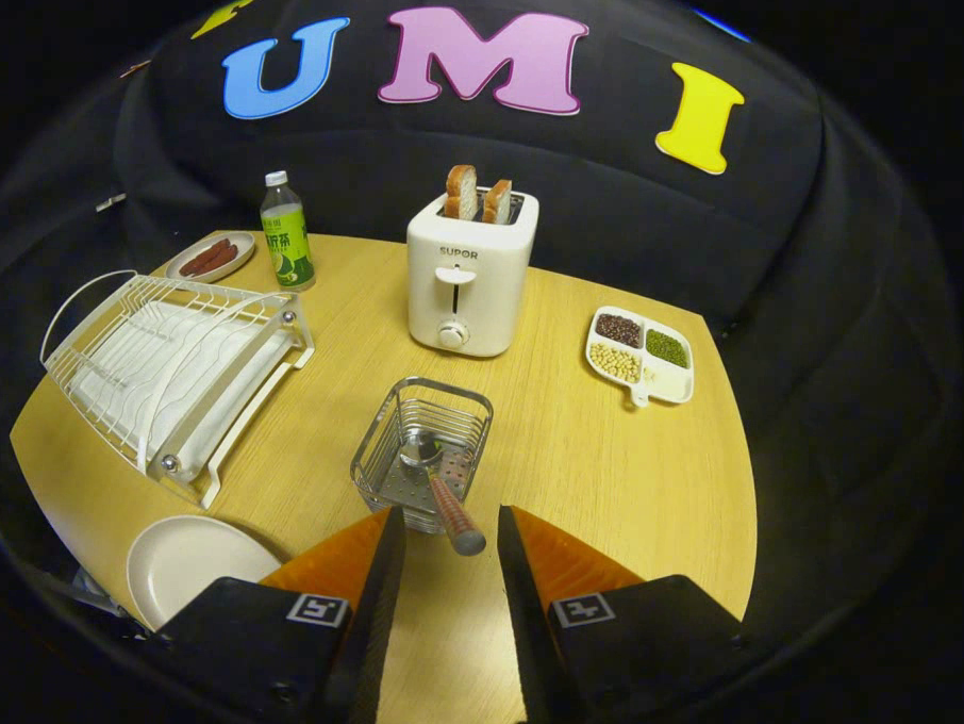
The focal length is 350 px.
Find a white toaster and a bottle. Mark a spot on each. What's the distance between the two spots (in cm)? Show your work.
White toaster: pixel (467, 254), depth ≈ 29.4 cm
Bottle: pixel (283, 212), depth ≈ 36.8 cm
Difference in the image plane ≈ 26.7 cm
Depth difference = 36.8 - 29.4 = 7.4 cm
Distance = √(difference in the image plane² + depth difference²) = √(26.7² + 7.4²) = 27.7 cm
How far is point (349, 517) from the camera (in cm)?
25.1
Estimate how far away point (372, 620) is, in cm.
6.5
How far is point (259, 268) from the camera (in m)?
0.507
